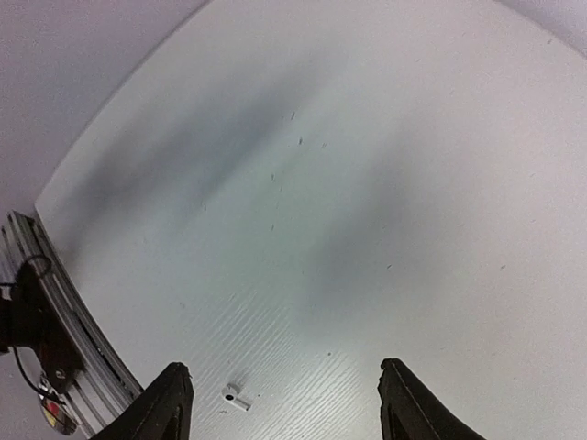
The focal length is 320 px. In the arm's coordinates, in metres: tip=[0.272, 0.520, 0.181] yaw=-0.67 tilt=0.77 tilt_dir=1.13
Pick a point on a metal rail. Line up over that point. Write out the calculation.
Metal rail: at (75, 327)
Spot straight below the gripper: (331, 335)
Offset right in the picture ≈ -0.315 m
Offset up in the picture ≈ -0.011 m (as if seen from straight overhead; perspective puts the point's pixel above the landing spot)
Picture right, in the arm's axes = (cos(yaw), sin(yaw)) = (cos(-0.67), sin(-0.67)) = (0.784, -0.621)
Picture up, in the arm's axes = (-sin(yaw), cos(yaw)) = (0.621, 0.784)
Move = offset right * picture right + offset up * picture up = -0.315 * (0.784, -0.621) + (-0.011) * (0.621, 0.784) = (-0.254, 0.187) m
New position = tip + move = (0.272, 0.520) + (-0.254, 0.187) = (0.018, 0.707) m
Distance to move = sqrt((-0.254)^2 + 0.187^2) = 0.315 m
Lined up to begin with (within 0.02 m)? 0.315 >= 0.02, so no
